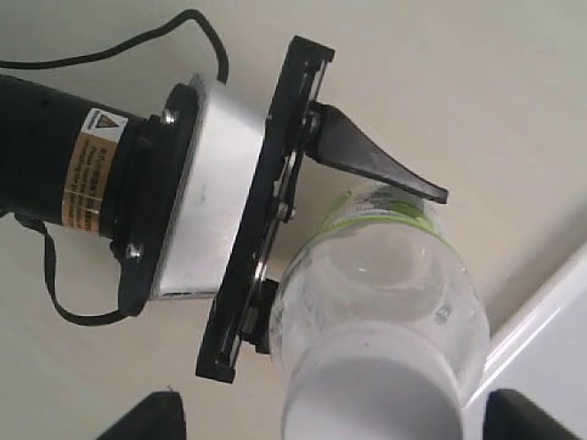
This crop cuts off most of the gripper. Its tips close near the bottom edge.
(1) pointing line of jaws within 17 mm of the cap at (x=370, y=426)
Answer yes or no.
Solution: Yes
